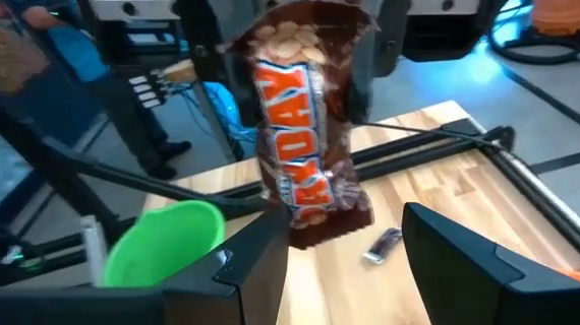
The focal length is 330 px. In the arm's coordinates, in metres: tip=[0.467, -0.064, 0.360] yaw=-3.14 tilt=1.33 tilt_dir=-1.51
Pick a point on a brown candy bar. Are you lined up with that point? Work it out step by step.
Brown candy bar: at (296, 45)
Where the gripper would land if lowered straight down: (355, 221)
Gap right in the image: about -0.006 m
Gap up in the image: about 0.013 m
Image right, in the arm's axes = (cos(yaw), sin(yaw)) = (cos(-3.14), sin(-3.14)) = (-1.000, -0.002)
Image up, in the arm's axes = (-sin(yaw), cos(yaw)) = (0.002, -1.000)
Move = gap right * image right + gap up * image up = -0.006 * (-1.000, -0.002) + 0.013 * (0.002, -1.000) = (0.006, -0.013) m
Target = tip + move = (0.467, -0.064) + (0.006, -0.013) = (0.473, -0.077) m
Distance to move = sqrt(0.006^2 + (-0.013)^2) = 0.014 m
Lined up (within 0.02 m)? 0.014 < 0.02, so yes
